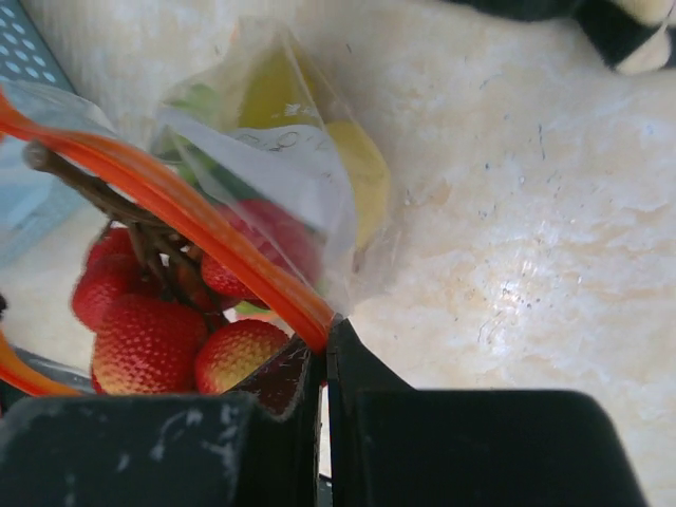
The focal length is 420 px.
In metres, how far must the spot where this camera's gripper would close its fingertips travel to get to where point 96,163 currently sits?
0.09

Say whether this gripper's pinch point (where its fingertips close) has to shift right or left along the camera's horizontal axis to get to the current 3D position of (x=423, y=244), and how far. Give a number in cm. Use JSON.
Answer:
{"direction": "right", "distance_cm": 6.9}

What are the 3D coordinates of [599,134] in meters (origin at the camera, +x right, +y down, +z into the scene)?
(0.176, -0.082, 0.276)

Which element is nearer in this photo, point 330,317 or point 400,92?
point 330,317

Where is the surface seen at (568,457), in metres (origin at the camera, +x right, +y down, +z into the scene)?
(0.017, 0.015, 0.031)

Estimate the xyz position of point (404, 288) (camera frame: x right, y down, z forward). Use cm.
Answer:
(5.3, 2.5, 33.0)

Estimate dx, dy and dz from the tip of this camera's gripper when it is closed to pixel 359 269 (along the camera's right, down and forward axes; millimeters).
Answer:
(21, -10, 185)

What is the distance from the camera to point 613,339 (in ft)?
0.99

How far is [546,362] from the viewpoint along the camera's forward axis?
0.32 m

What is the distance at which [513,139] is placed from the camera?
0.29 m

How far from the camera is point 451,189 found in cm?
30.6

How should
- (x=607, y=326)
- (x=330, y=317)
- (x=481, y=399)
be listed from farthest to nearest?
(x=607, y=326) > (x=330, y=317) > (x=481, y=399)

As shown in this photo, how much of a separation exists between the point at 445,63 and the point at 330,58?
0.274ft

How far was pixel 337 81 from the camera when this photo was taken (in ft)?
1.01

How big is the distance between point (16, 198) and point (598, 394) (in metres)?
0.45

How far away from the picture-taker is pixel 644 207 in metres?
0.28

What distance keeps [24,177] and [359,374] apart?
0.30 m

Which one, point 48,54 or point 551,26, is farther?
point 48,54

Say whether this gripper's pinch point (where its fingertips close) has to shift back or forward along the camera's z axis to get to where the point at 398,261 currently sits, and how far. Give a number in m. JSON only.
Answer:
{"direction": "forward", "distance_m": 0.177}

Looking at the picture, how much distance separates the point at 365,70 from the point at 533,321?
0.740ft

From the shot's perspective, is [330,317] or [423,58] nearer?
[330,317]

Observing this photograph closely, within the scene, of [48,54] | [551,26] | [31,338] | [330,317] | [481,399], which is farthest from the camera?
[31,338]

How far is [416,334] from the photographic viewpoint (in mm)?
335

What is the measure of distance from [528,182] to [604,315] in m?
0.11

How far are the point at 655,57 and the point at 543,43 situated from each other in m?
0.07

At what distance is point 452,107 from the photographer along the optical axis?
0.963ft

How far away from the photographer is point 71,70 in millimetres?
357
